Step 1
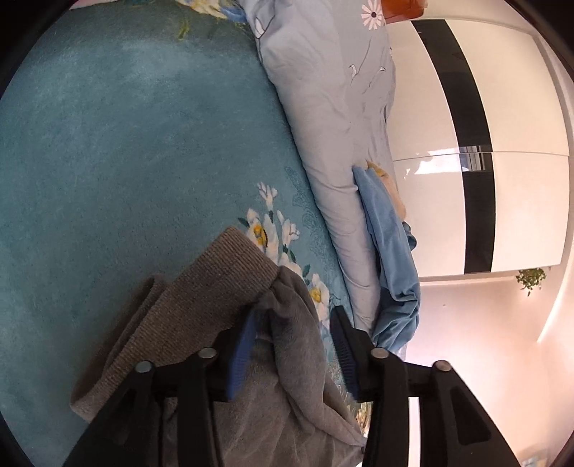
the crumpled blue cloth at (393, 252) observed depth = 39 cm.
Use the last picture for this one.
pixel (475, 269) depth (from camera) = 140 cm.
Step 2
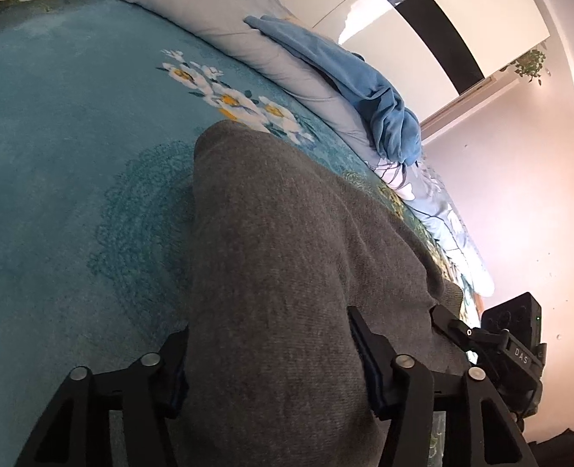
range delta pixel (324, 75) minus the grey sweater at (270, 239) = 32 cm.
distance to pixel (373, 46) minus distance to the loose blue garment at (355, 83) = 88 cm.
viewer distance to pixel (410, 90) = 148 cm.
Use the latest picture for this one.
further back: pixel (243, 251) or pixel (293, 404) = Pixel (243, 251).
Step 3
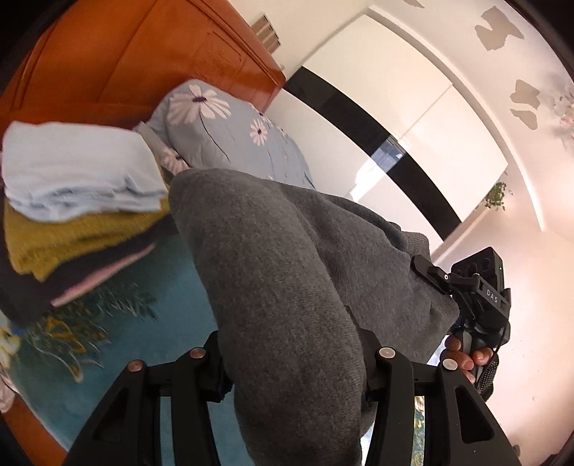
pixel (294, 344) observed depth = 7 cm.
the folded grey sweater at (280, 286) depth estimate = 8 cm.
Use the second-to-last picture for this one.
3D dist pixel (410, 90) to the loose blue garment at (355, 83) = 149 cm.
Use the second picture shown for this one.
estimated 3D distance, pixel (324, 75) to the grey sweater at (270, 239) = 44 cm.
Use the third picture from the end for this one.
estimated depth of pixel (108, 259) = 10 cm.
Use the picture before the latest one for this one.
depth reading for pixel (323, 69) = 40 cm.
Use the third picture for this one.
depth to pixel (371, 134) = 158 cm.
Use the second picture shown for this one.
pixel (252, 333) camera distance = 7 cm.
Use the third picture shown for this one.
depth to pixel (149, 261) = 35 cm.
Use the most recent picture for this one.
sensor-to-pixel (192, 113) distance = 54 cm.
